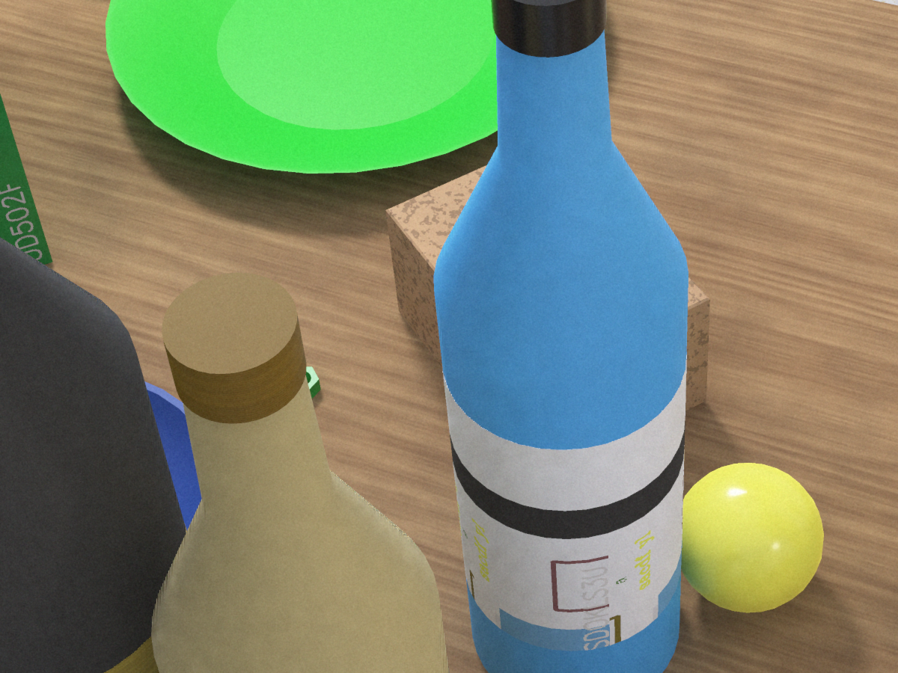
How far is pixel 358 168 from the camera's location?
88.2 cm

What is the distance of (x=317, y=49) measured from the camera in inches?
38.07

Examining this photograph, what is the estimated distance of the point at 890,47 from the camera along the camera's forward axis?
37.23 inches

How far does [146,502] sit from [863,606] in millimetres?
310

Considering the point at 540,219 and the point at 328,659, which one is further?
the point at 540,219

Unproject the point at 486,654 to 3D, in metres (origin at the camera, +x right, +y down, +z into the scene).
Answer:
(0.013, 0.113, 0.729)

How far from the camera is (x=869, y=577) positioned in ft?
2.471

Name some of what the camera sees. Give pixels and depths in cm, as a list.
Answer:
- ball (750,538): 71.0 cm

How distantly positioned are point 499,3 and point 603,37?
3.2cm

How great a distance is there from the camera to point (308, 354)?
0.845 m

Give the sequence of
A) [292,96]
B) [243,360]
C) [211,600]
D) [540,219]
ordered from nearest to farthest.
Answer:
[243,360]
[211,600]
[540,219]
[292,96]

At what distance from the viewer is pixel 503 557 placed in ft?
2.186

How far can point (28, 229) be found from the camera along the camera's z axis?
87.2 cm

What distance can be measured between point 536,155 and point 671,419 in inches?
4.54

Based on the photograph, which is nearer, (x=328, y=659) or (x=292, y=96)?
(x=328, y=659)

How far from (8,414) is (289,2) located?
1.727 feet

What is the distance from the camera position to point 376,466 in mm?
804

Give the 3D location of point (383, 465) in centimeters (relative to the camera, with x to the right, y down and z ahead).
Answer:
(-2.6, 5.1, 80.4)
